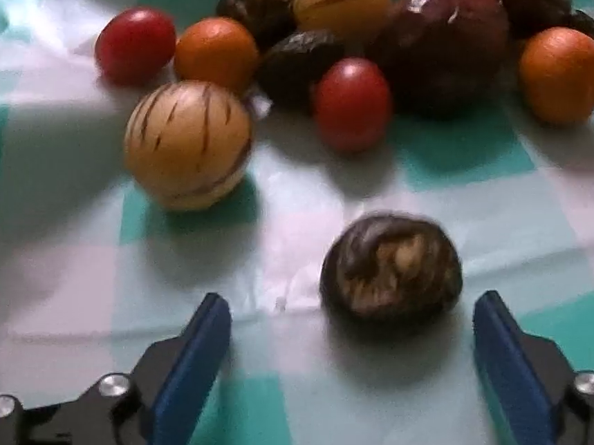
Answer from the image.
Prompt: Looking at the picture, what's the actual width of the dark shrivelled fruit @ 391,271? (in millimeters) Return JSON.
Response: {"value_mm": 40}

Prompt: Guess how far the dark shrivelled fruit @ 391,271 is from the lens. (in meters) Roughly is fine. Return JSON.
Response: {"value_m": 0.11}

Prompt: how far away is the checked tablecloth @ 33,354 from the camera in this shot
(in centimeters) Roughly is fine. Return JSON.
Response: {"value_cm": 11}

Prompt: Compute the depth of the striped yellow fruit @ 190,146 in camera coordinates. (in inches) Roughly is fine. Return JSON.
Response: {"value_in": 5}

